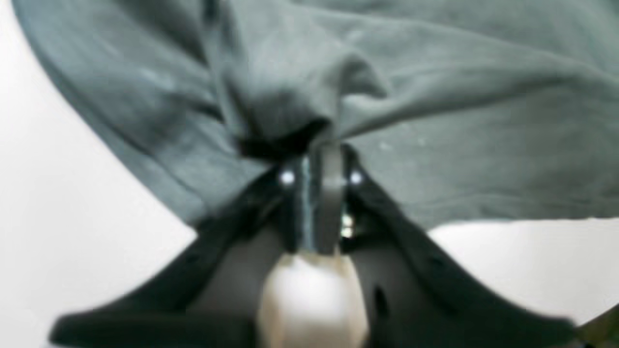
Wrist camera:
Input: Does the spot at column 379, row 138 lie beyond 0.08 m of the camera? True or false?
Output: True
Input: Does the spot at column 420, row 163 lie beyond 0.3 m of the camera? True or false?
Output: False
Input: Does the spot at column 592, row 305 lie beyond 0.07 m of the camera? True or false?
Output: True
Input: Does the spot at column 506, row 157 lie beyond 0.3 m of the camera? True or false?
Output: False
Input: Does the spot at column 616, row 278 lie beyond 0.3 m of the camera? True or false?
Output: False
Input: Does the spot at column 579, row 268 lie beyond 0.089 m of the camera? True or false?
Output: True
